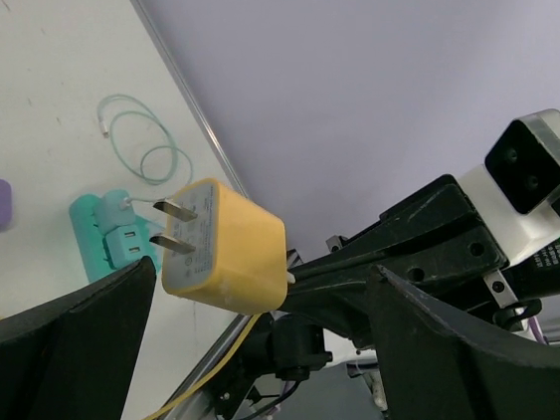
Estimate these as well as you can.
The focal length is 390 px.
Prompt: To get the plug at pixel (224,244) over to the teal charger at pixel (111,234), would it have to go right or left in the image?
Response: left

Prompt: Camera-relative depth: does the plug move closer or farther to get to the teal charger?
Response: farther

